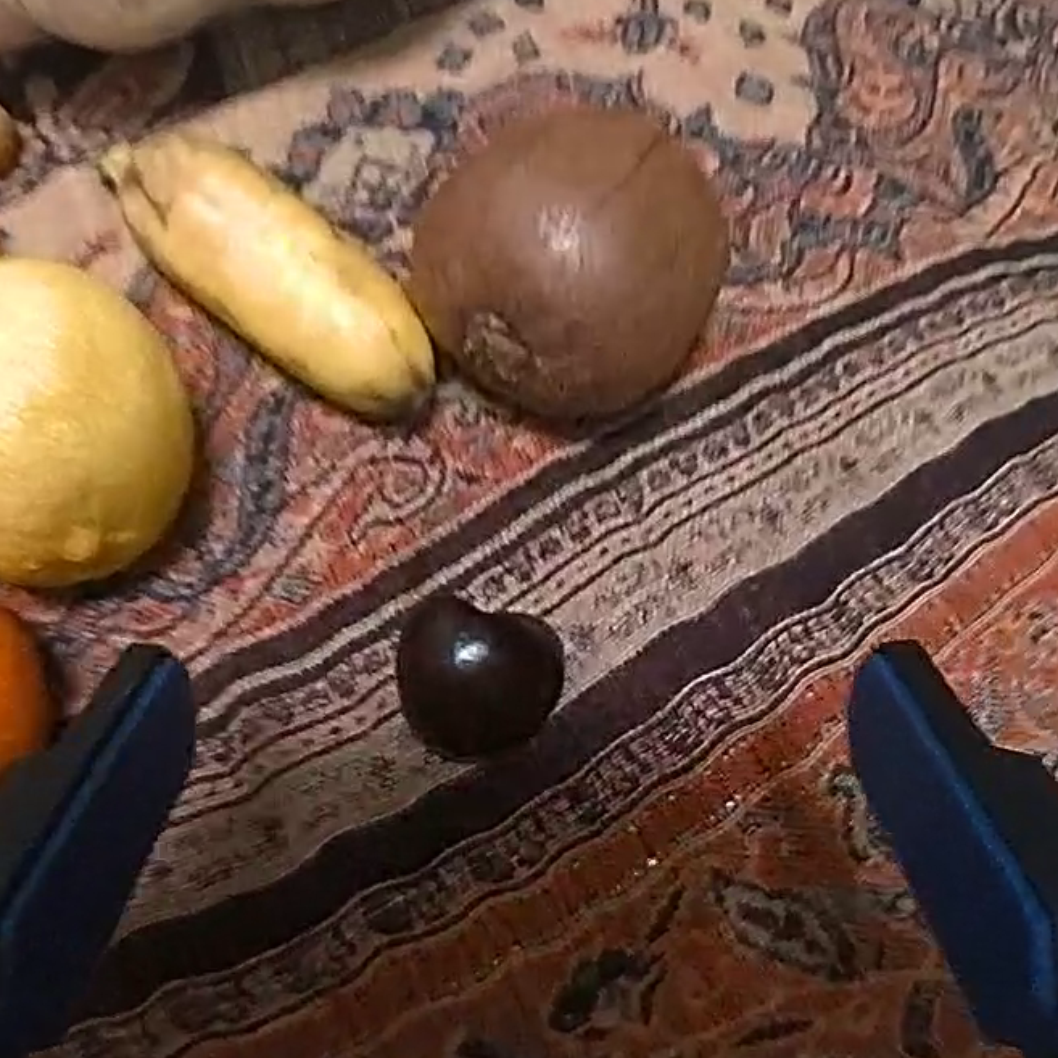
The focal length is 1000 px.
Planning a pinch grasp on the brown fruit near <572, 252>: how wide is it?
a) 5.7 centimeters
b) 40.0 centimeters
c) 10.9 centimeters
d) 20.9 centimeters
a) 5.7 centimeters
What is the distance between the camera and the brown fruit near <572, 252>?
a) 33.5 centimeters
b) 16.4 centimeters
b) 16.4 centimeters
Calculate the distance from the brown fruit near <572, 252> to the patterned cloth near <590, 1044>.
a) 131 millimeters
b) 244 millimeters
a) 131 millimeters
